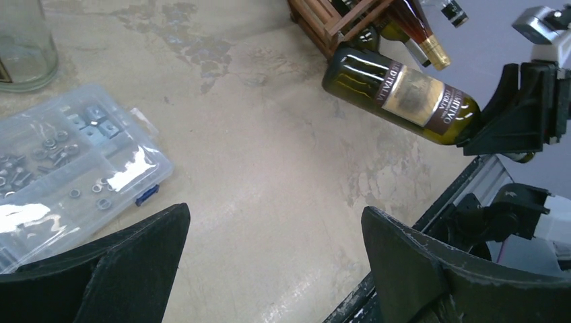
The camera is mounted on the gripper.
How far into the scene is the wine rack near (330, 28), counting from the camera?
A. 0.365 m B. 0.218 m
A
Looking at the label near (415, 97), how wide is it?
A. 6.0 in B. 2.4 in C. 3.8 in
B
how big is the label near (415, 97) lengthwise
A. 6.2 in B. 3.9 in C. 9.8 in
B
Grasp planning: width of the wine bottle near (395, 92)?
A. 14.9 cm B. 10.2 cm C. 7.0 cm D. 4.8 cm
C
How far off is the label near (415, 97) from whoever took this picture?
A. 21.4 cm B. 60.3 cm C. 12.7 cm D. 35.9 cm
D
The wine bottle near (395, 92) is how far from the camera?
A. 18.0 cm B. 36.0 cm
B
